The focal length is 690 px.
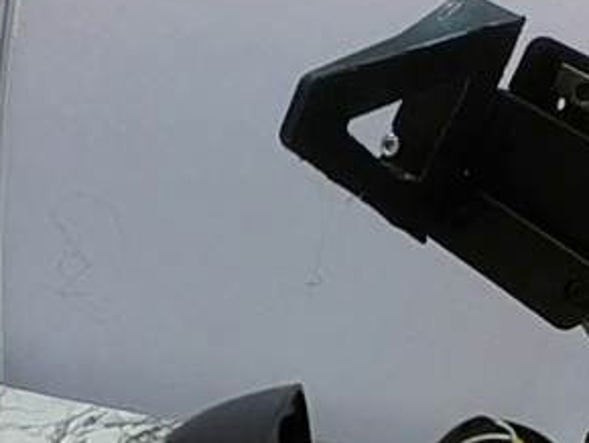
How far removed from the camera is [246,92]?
2.535ft

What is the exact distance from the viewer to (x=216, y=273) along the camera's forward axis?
80.6 cm

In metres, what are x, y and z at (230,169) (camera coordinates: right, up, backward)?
(-0.074, 0.059, -0.787)

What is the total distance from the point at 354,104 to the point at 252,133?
64.7 cm

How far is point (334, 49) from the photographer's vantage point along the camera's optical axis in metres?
0.743

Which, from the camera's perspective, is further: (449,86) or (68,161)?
(68,161)

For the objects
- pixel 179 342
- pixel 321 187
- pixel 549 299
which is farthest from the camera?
pixel 179 342

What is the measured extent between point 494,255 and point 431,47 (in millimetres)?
63

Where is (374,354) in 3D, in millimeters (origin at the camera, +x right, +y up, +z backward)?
(91, -153, -774)

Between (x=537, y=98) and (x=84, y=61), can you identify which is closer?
(x=537, y=98)

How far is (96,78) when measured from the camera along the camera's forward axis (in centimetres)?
81.2

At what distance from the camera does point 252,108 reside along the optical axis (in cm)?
77.3

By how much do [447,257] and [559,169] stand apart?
0.579 m

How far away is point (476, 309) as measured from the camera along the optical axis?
29.20 inches

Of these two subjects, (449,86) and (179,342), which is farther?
(179,342)

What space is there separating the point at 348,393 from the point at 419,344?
0.104 meters

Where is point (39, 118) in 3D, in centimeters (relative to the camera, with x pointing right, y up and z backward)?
(-32.7, 13.3, -83.7)

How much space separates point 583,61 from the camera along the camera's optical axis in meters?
0.176

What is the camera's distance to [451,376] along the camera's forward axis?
75.7 centimetres

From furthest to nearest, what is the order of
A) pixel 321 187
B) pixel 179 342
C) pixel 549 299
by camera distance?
pixel 179 342, pixel 321 187, pixel 549 299

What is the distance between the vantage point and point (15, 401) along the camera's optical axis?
0.774 meters

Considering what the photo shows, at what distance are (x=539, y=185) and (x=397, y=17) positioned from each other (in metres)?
0.587

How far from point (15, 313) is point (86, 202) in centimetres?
19.6
